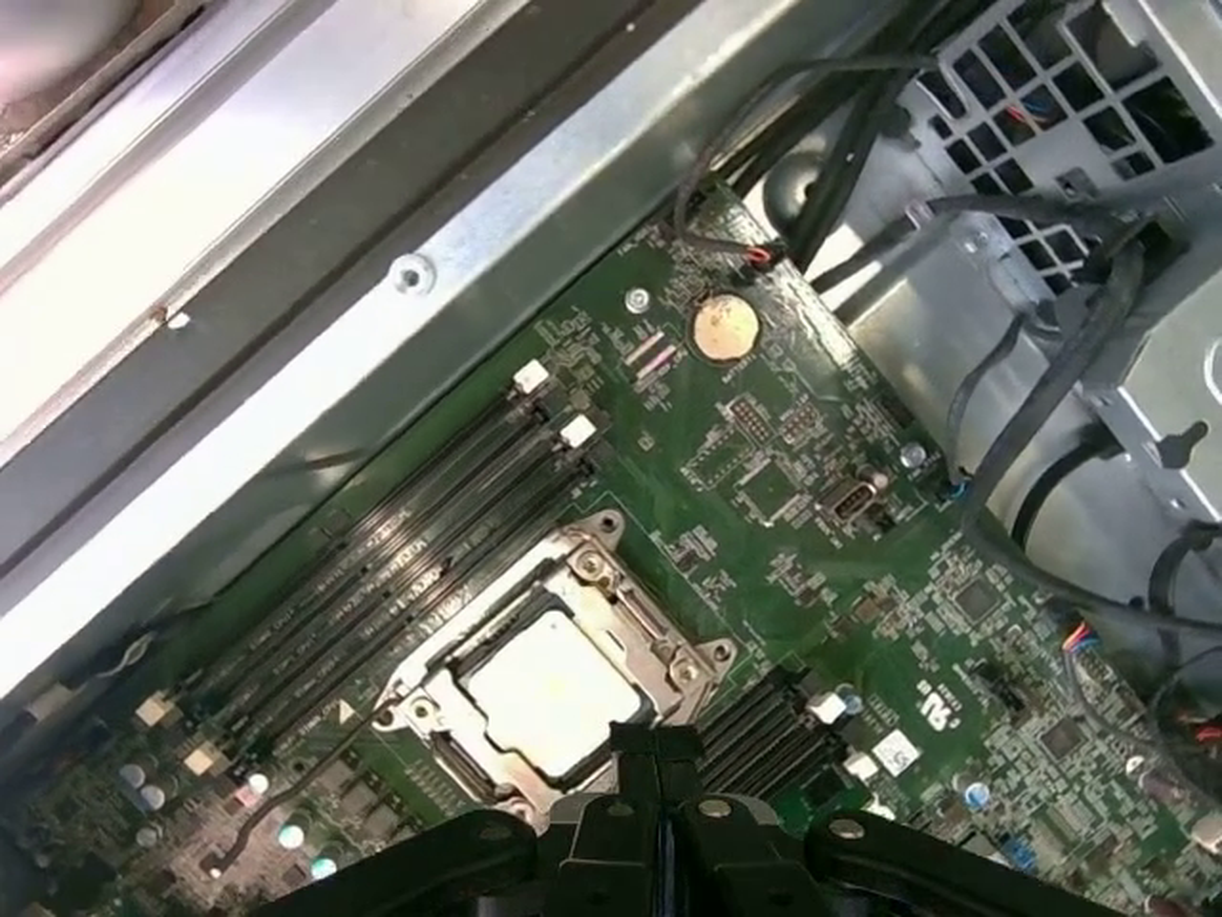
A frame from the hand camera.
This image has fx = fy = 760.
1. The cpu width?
45 mm
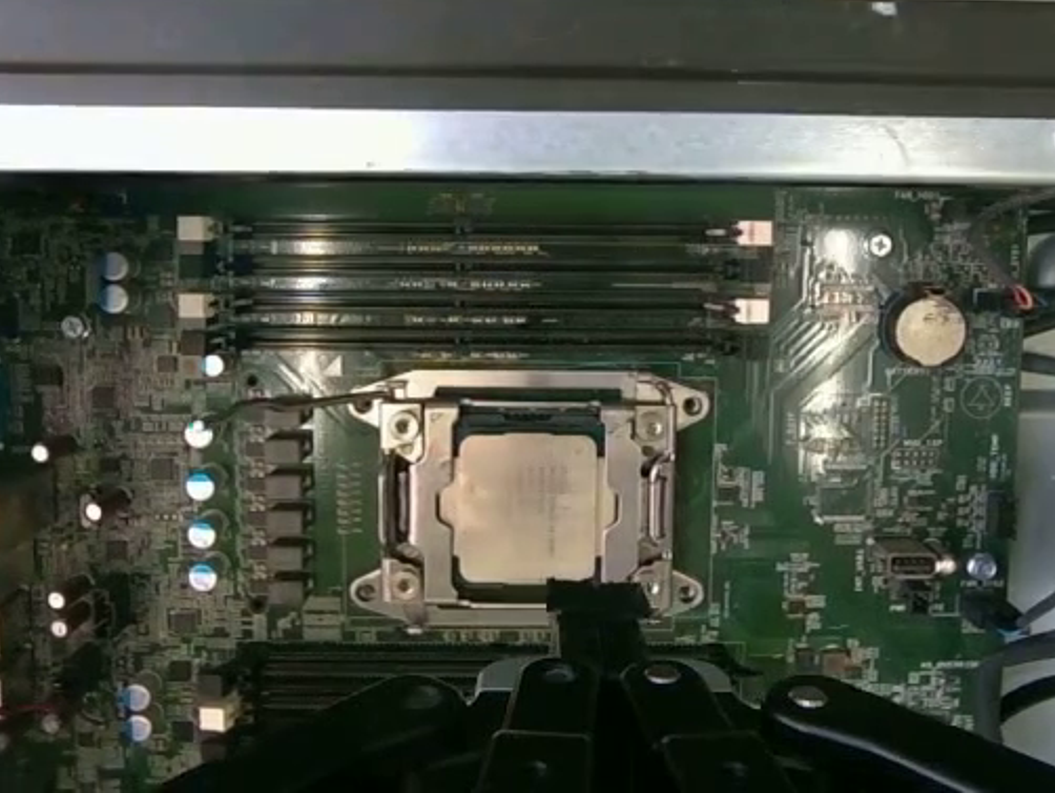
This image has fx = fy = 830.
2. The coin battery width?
24 mm
